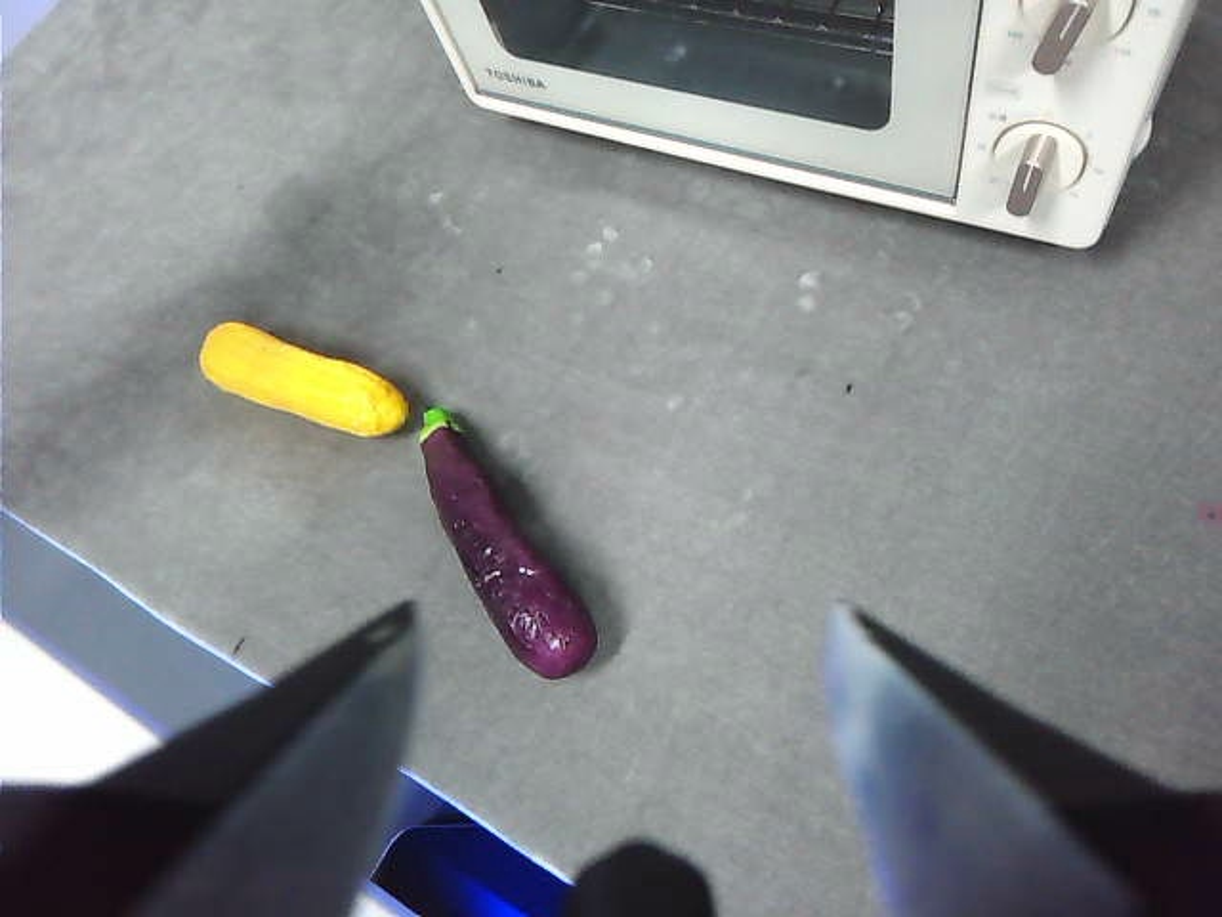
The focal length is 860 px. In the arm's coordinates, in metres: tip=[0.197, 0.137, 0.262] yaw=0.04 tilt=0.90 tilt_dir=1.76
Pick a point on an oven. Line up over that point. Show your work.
Oven: at (936, 94)
Spot straight below the gripper: (736, 823)
Gap right in the image ≈ 0.106 m
Gap up in the image ≈ 0.268 m
Image right, in the arm's axes = (cos(yaw), sin(yaw)) = (cos(0.04), sin(0.04)) = (0.999, 0.040)
Image up, in the arm's axes = (-sin(yaw), cos(yaw)) = (-0.040, 0.999)
Move = gap right · image right + gap up · image up = 0.106 · (0.999, 0.040) + 0.268 · (-0.040, 0.999) = (0.095, 0.272) m
New position = tip + move = (0.197, 0.137) + (0.095, 0.272) = (0.292, 0.409) m
Length of the move = √(0.095² + 0.272²) = 0.288 m
Lined up before the move (within 0.02 m)? 0.288 ≥ 0.02, so no
